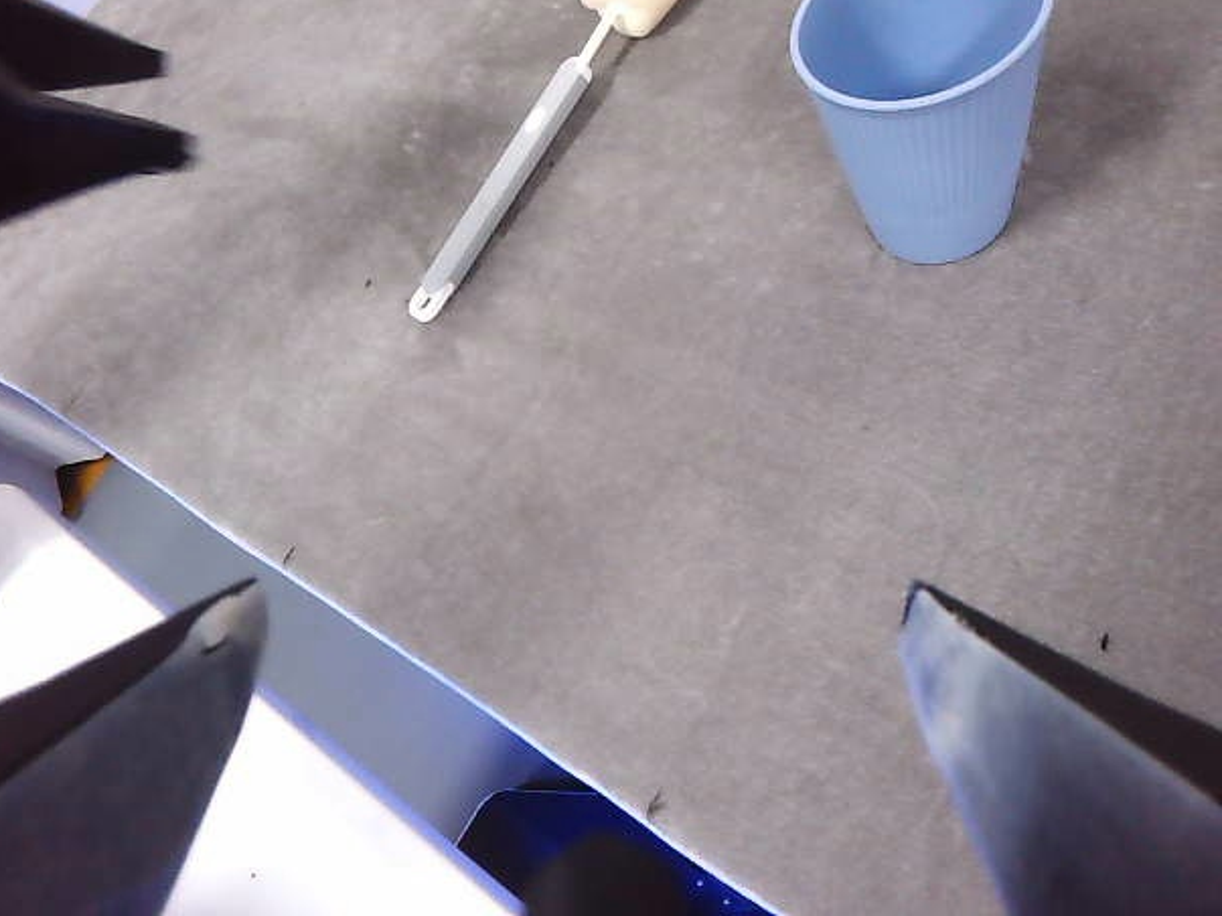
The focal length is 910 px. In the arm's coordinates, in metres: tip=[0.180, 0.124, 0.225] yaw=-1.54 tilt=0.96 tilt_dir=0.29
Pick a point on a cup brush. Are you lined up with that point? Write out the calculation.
Cup brush: pixel (533, 138)
Going straight down, the gripper lands at: (803, 818)
Offset right in the image ≈ -0.102 m
Offset up in the image ≈ 0.337 m
Image right, in the arm's axes = (cos(yaw), sin(yaw)) = (cos(-1.54), sin(-1.54)) = (0.031, -1.000)
Image up, in the arm's axes = (-sin(yaw), cos(yaw)) = (1.000, 0.031)
Move = offset right × image right + offset up × image up = -0.102 × (0.031, -1.000) + 0.337 × (1.000, 0.031) = (0.334, 0.112) m
Goal = tip + move = (0.180, 0.124) + (0.334, 0.112) = (0.514, 0.236) m
Distance to move = √(0.334² + 0.112²) = 0.352 m
Lined up (within 0.02 m)? 0.352 ≥ 0.02, so no
